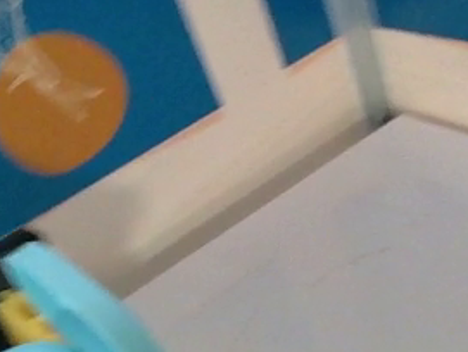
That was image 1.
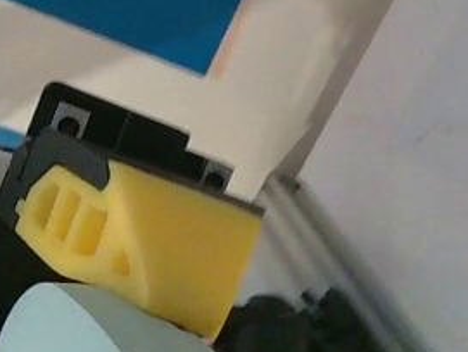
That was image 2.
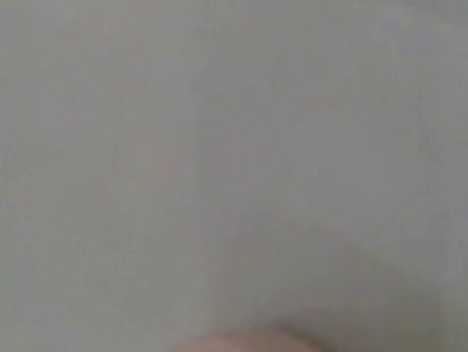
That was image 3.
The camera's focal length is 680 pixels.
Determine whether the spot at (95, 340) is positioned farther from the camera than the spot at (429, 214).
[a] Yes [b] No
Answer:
a
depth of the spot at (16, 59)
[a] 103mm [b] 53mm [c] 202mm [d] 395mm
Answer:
c
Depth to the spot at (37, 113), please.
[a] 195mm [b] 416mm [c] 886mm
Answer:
a
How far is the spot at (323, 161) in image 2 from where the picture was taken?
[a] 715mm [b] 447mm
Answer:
a
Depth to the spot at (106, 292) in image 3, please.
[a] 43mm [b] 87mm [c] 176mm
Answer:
c
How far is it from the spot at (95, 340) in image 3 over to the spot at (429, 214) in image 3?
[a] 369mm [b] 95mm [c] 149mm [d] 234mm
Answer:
b
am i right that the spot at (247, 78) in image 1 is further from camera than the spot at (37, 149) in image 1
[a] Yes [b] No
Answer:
a
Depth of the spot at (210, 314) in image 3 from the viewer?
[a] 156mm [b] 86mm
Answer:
a
